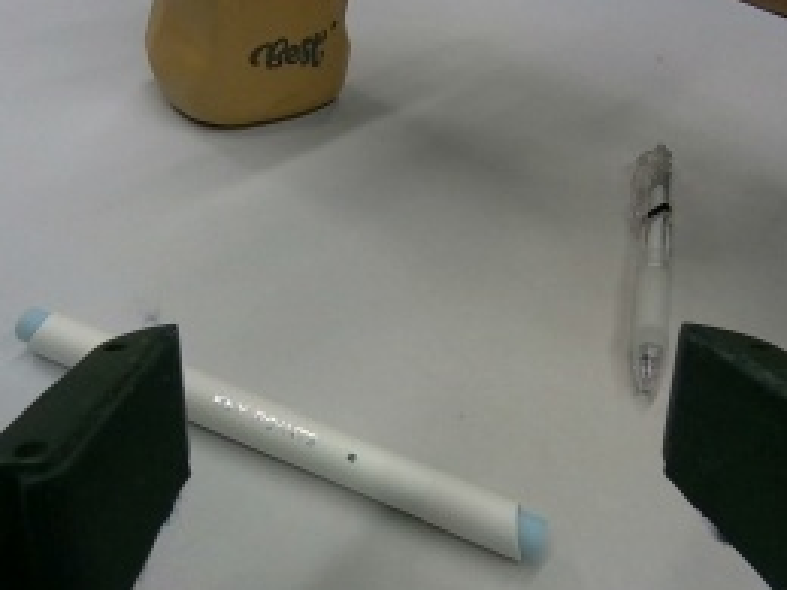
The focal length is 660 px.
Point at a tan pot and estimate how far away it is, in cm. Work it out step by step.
Location: (249, 34)
Endpoints: (146, 39), (346, 39)
Span in the image = 346 − 146 = 200 px
Actual span ≈ 8.0 cm
Depth = focal length × actual span ÷ span in the image = 660 × 8.0 ÷ 200 = 26.4 cm
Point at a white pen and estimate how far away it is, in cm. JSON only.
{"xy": [470, 512], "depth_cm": 15.5}
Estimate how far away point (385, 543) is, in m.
0.157
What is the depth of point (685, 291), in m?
0.238
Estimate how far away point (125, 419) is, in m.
0.077
